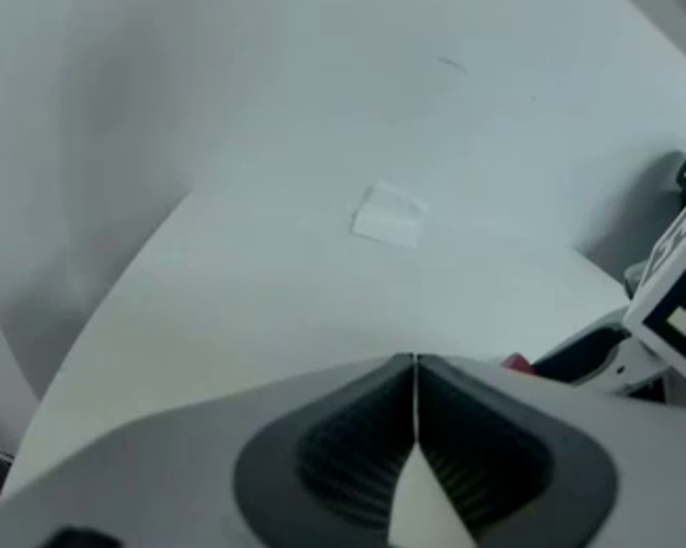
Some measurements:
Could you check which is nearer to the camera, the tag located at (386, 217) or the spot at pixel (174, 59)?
spot at pixel (174, 59)
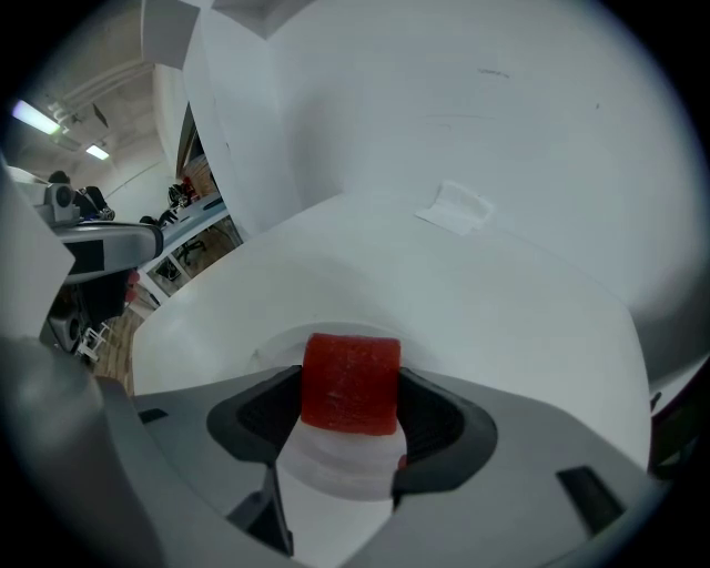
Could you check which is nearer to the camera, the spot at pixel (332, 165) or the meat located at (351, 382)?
meat located at (351, 382)
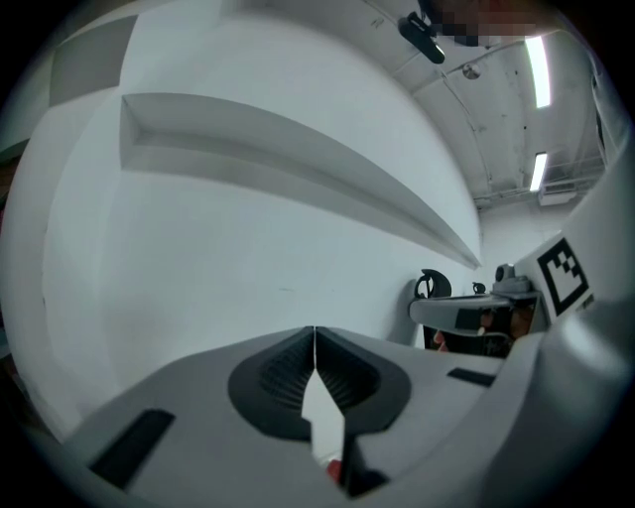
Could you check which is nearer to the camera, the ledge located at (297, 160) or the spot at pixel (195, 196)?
spot at pixel (195, 196)
